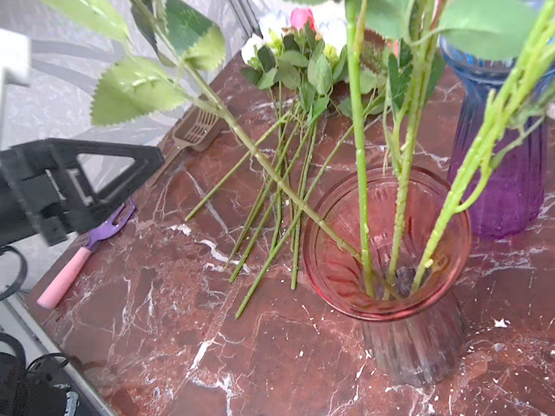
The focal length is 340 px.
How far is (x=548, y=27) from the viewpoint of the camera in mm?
102

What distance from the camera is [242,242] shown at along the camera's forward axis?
53.5 cm

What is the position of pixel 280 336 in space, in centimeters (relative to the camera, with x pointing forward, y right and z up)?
(42.4, 0.5, -15.1)

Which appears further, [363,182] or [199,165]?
[199,165]

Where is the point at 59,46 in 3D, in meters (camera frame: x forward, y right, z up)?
(0.695, -0.362, 0.256)

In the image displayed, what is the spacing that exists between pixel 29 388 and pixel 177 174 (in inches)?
14.60

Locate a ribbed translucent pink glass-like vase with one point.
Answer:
(412,345)

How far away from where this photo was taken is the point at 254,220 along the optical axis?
549 mm

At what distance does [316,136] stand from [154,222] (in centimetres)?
31.6

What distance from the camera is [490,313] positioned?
0.33 meters

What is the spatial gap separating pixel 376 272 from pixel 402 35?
141mm

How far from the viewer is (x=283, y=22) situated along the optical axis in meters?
0.71

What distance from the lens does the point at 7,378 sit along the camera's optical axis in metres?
0.42

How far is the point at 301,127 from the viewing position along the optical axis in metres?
0.61

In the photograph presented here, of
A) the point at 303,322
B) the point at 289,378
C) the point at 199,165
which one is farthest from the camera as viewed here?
the point at 199,165

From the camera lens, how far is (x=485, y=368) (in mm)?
300

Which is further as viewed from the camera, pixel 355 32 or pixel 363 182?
pixel 363 182

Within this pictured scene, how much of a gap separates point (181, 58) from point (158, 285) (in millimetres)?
454
